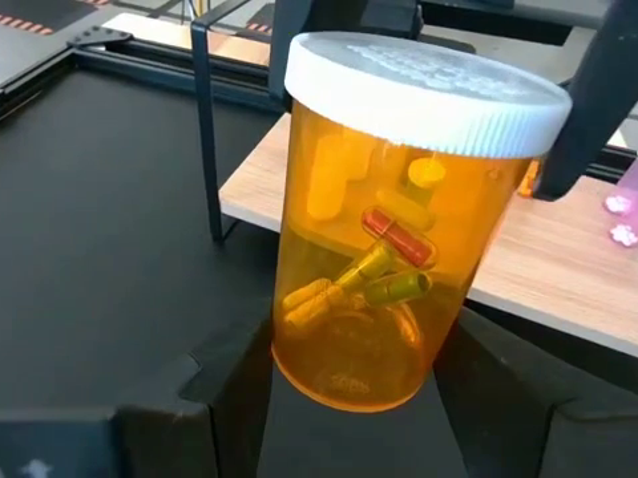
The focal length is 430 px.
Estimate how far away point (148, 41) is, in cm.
57.8
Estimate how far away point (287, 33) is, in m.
0.084
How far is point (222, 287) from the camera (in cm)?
34.0
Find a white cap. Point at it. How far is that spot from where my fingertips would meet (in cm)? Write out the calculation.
Where the fingertips would meet: pixel (353, 318), depth ≈ 11.0 cm
White cap: pixel (429, 97), depth ≈ 5.5 cm
Ahead = object depth - fingertip depth = 5.5 - 11.0 = -5.5 cm
Right of the fingertips ≈ 0.5 cm
Down from the fingertips ≈ -3.8 cm
Distance = sqrt(ahead^2 + right^2 + down^2) = sqrt((-5.5)^2 + 0.5^2 + (-3.8)^2) = 6.7 cm
